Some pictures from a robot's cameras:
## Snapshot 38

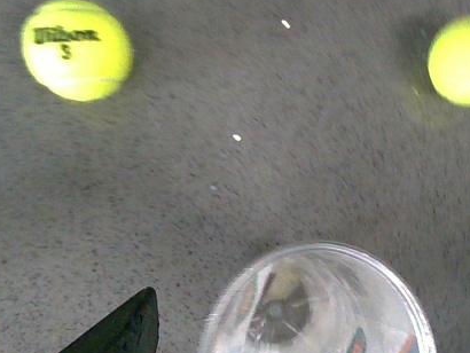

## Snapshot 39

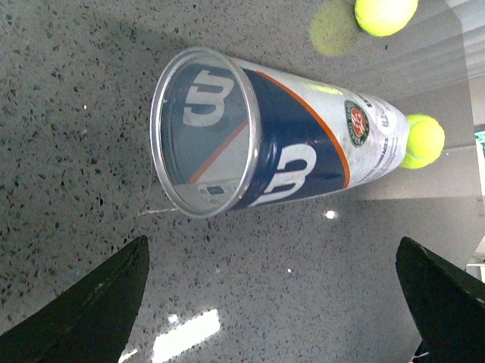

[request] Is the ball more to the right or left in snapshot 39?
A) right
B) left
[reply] A) right
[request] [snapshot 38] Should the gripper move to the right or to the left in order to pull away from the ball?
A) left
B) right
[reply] B) right
